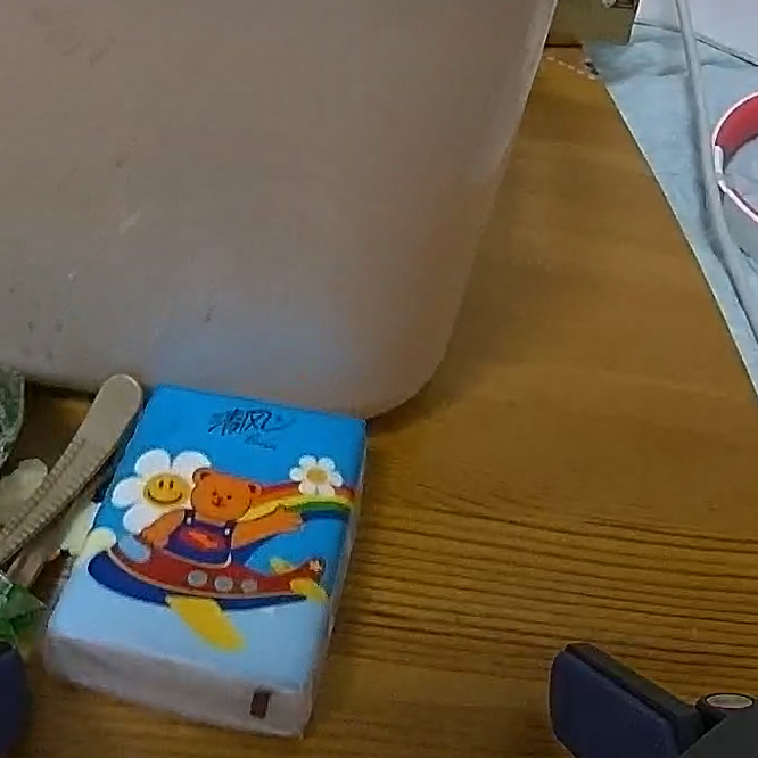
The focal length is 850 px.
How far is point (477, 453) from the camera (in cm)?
20.8
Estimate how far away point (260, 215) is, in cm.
14.9
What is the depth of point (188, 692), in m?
0.15
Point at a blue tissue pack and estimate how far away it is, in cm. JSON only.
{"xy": [196, 602], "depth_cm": 14.9}
